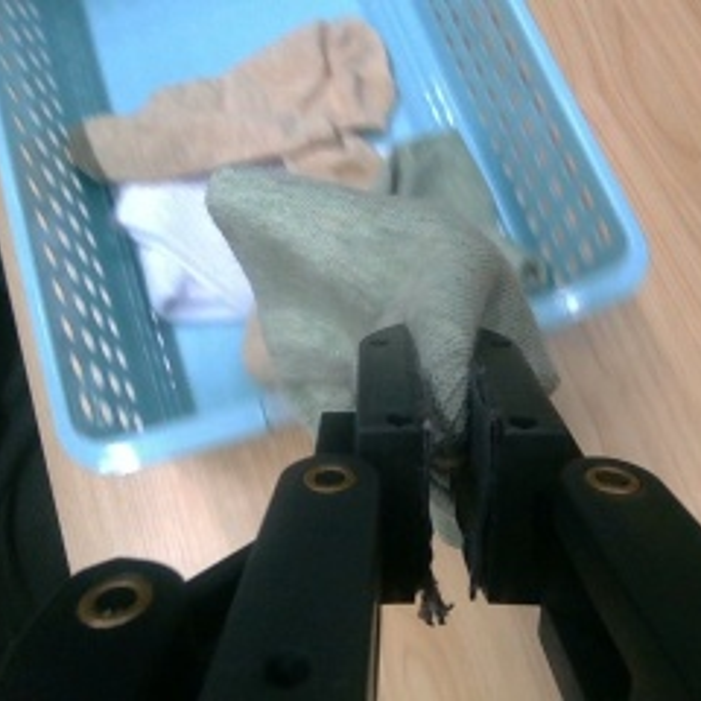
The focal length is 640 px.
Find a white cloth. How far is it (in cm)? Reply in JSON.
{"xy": [191, 270], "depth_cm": 28.9}
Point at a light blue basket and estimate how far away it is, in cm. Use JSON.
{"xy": [153, 392], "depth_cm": 28.5}
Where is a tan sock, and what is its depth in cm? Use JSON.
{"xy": [287, 109], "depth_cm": 31.6}
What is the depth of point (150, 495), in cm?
27.8
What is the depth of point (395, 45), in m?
0.339
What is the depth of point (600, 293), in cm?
22.0
